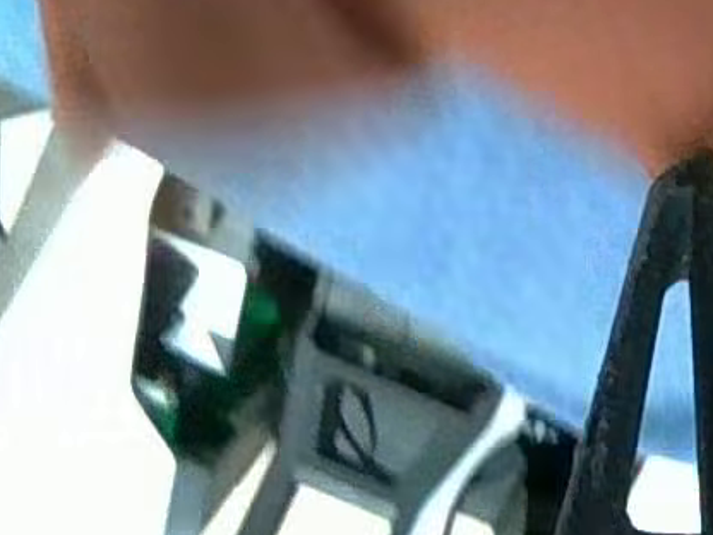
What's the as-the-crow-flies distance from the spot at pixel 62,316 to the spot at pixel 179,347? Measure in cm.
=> Straight line: 8.5 cm.
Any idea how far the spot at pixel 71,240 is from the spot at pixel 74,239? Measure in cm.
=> 0.3 cm
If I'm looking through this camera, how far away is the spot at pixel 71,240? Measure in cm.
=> It's 82.5 cm away.
